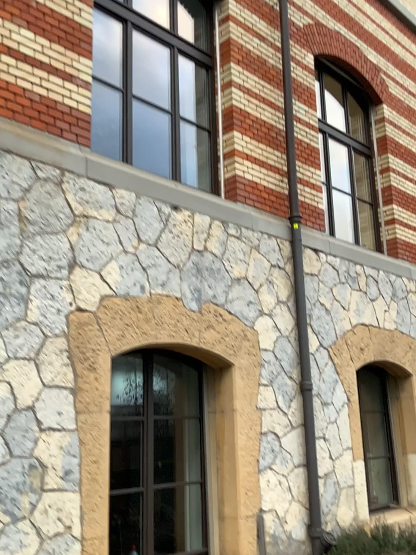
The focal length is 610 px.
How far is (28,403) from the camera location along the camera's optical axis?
157 inches

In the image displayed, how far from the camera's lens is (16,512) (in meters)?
3.80

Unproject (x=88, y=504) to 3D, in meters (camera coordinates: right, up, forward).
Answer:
(-0.80, -1.52, 4.14)

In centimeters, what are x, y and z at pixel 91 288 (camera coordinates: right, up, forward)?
(-86, -8, 455)

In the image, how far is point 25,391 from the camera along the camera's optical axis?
3.99 metres

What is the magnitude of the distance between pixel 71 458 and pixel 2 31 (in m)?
3.08

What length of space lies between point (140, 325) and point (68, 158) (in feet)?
4.52

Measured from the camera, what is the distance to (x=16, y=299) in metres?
4.07

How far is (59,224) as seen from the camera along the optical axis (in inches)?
175

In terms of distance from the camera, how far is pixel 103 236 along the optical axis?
15.6ft

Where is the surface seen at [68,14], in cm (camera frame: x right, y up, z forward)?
(-114, 215, 503)

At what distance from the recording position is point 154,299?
4957 mm

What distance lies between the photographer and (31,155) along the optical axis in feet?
14.4

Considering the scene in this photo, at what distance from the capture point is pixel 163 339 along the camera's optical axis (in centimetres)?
486
